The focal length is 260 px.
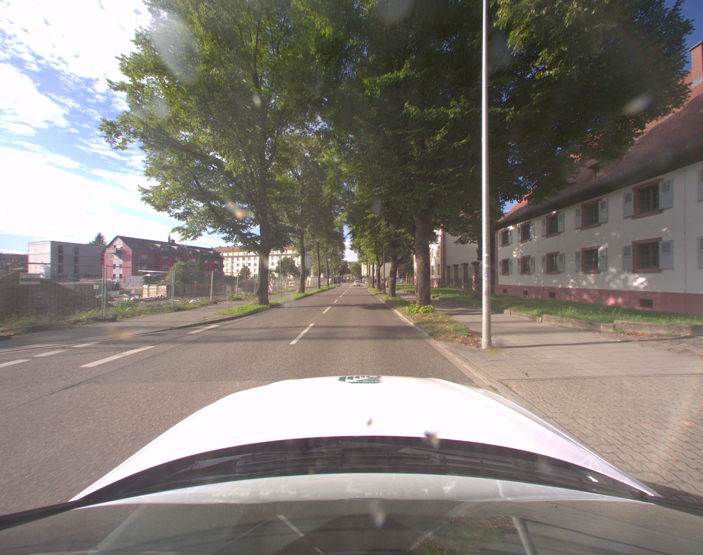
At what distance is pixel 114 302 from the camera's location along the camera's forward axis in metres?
14.4

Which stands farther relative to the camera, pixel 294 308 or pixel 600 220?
pixel 600 220

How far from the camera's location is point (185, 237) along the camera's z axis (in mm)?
16311

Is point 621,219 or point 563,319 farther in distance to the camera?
point 621,219

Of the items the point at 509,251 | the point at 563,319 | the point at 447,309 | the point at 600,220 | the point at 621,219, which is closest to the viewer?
the point at 563,319

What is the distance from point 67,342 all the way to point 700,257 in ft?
75.4

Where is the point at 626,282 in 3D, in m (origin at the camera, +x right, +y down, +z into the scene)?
(15.15, 0.35, 14.74)

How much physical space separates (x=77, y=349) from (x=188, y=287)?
237 ft

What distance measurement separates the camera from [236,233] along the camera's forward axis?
583 inches

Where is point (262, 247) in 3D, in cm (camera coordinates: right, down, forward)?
(-537, -161, 1505)

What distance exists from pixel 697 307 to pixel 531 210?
473 inches

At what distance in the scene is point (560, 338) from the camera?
6436 millimetres

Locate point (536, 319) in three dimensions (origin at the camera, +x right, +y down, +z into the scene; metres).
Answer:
(6.08, 1.46, 8.89)

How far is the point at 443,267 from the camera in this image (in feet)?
150

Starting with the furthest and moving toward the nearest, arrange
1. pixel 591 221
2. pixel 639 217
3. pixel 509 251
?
pixel 509 251 > pixel 591 221 > pixel 639 217

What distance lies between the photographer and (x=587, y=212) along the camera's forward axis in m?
17.4

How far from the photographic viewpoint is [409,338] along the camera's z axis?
7058 mm

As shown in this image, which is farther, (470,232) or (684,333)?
(470,232)

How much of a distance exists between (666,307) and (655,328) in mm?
10131

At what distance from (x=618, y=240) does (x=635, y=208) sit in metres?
1.84

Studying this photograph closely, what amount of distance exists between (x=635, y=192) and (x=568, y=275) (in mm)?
6319

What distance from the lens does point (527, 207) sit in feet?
42.1

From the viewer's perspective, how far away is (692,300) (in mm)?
11805
